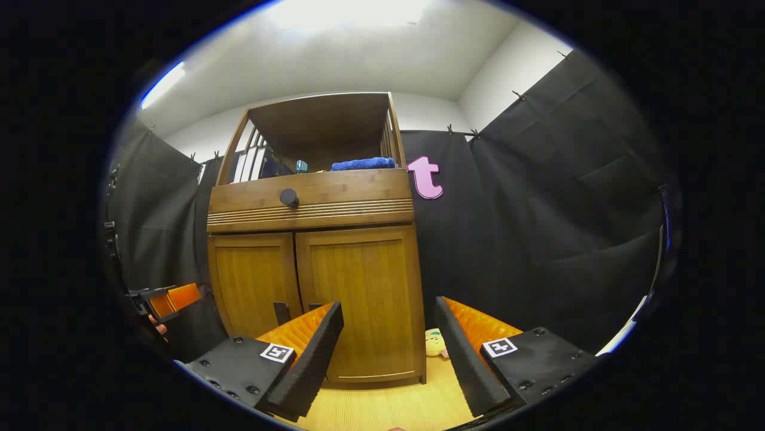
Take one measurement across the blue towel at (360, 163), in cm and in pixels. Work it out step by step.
Real span: about 16.3 cm
Opposite edges: (332, 165), (394, 162)
Apparent span = sqrt((394 - 332)^2 + (165 - 162)^2) = 62 px
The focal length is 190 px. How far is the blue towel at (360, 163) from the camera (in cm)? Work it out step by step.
Distance = focal length * real span / apparent span = 190 * 16.3 / 62 = 50.0 cm
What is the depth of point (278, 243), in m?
0.374
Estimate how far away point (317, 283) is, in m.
0.374
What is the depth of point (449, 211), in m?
0.976
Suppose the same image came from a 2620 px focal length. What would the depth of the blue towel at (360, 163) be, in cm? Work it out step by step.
Distance = focal length * real span / apparent span = 2620 * 16.3 / 62 = 688.8 cm
